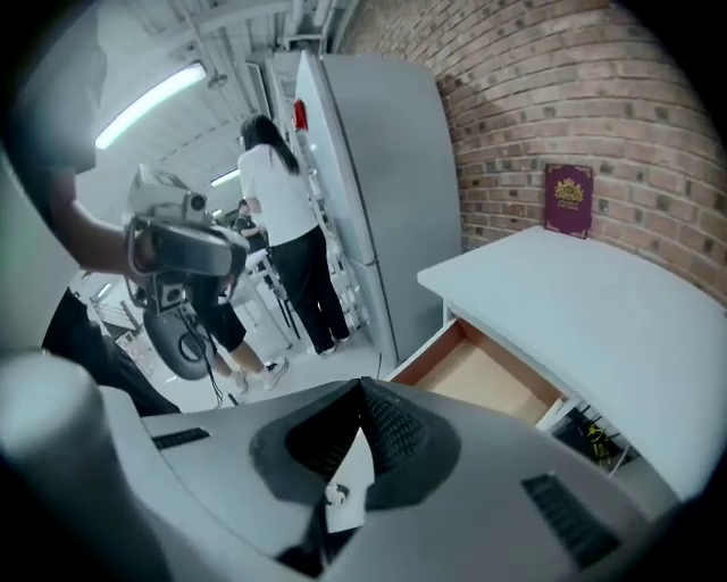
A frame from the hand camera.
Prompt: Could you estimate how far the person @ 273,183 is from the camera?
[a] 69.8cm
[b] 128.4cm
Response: a

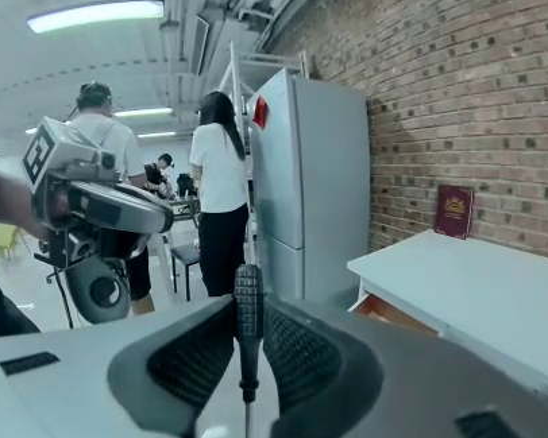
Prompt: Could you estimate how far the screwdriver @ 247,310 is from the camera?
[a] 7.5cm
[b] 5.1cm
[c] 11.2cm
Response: c

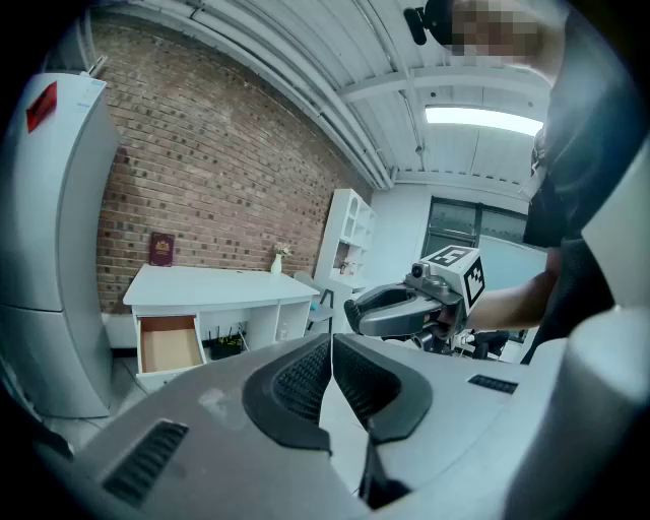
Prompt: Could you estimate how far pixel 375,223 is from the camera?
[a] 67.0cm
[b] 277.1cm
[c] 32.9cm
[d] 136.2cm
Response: b

